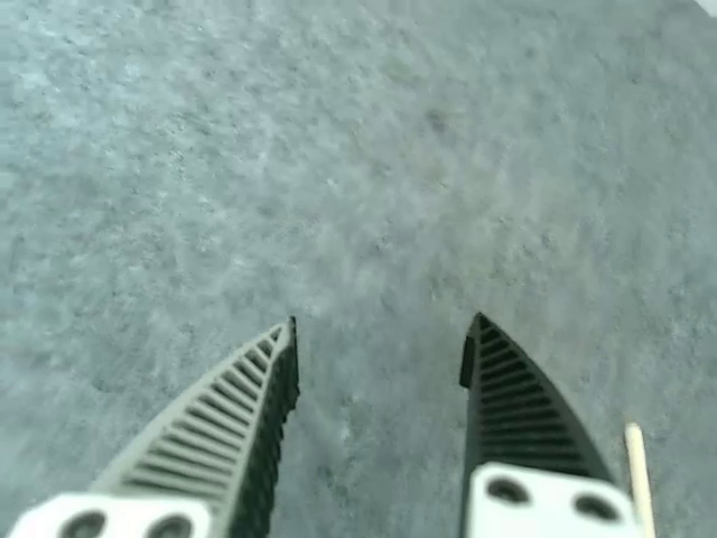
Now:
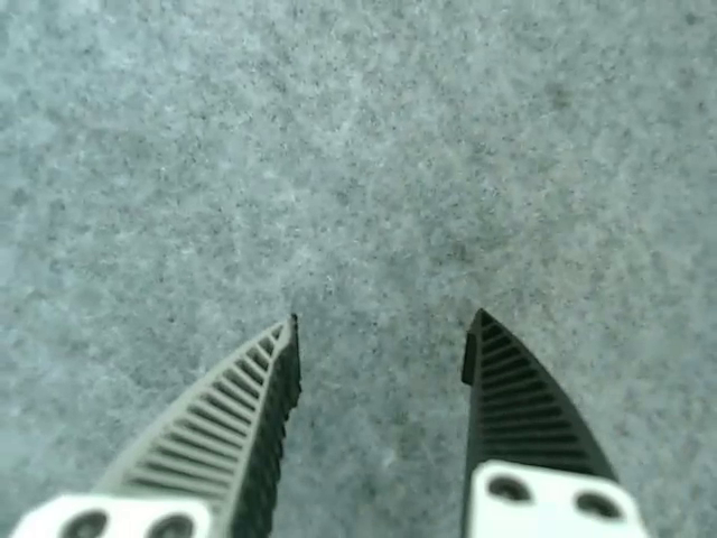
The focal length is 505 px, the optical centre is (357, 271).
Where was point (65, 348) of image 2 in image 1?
[29, 360]
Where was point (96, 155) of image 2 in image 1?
[52, 195]
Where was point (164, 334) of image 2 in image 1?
[120, 340]
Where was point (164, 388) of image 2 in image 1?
[122, 391]
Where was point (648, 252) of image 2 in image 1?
[534, 234]
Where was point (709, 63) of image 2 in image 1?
[553, 84]
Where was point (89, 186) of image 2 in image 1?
[44, 221]
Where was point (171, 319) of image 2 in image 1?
[126, 327]
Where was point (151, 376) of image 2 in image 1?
[111, 380]
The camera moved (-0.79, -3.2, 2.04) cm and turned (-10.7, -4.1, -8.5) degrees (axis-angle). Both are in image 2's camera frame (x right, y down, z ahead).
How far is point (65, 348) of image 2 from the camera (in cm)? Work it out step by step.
Match in image 1: (29, 360)
Lens distortion: small
Without the rotation = (29, 360) rotated by (10.7, 4.1, 8.5) degrees = (78, 219)
Shift in y = 219 - 348 = -129 px
Pixels from centre = 219 - 271 = -52 px
Depth = (focal length * move down - pixels from centre * move ahead) / shift = (505 * (-3.2) - (-52) * 2.04) / (-129) = (-1616 - (-106.08)) / (-129) = -1509.92 / (-129) = 11.7 cm
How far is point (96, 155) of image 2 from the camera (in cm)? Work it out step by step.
Match in image 1: (52, 195)
Lens distortion: small
Without the rotation = (52, 195) rotated by (10.7, 4.1, 8.5) degrees = (106, 57)
Shift in y = 57 - 155 = -98 px
Pixels from centre = 57 - 271 = -214 px
Depth = (focal length * move down - pixels from centre * move ahead) / shift = (505 * (-3.2) - (-214) * 2.04) / (-98) = (-1616 - (-436.56)) / (-98) = -1179.44 / (-98) = 12.0 cm
